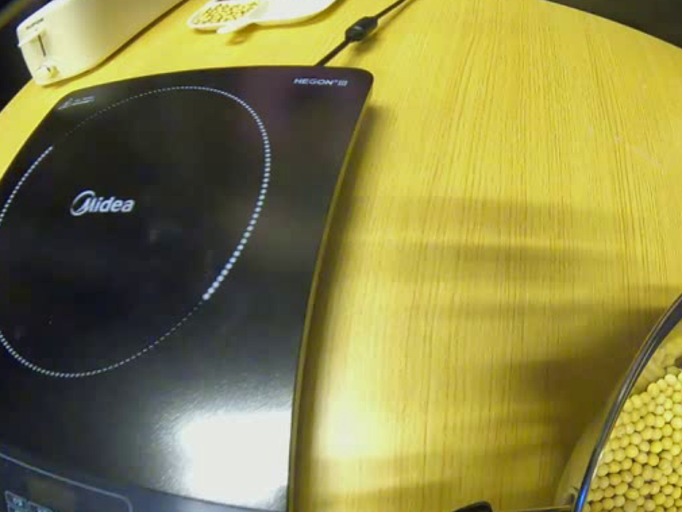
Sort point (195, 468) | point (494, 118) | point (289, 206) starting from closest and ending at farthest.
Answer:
point (195, 468) → point (289, 206) → point (494, 118)

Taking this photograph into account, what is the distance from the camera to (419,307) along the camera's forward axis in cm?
21.5

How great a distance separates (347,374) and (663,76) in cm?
44.3

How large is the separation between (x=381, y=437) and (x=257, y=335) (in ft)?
0.264

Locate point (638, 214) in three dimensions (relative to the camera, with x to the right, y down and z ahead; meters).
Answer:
(0.193, -0.043, 0.242)

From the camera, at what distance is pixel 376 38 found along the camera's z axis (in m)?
0.331

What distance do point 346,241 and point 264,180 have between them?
6.1cm

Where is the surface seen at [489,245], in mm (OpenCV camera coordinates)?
(82, -8, 231)

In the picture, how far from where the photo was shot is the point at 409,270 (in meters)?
0.226

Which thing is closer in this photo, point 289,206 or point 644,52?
point 289,206

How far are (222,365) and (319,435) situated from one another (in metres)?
0.062

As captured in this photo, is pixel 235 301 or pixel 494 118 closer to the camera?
pixel 235 301

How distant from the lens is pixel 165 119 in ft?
0.781

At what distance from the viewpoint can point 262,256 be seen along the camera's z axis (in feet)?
0.620

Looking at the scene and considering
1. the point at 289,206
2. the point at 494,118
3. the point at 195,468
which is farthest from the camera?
the point at 494,118

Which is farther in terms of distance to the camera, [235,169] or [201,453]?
[235,169]

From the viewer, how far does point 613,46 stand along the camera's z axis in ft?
1.125

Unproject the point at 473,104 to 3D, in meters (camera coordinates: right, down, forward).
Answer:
(0.086, -0.130, 0.293)

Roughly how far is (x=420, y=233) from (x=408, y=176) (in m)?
0.046

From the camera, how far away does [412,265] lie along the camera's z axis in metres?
0.228

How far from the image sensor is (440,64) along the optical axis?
0.316 meters

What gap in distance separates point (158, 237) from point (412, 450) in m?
0.169

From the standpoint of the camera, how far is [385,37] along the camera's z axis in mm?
333
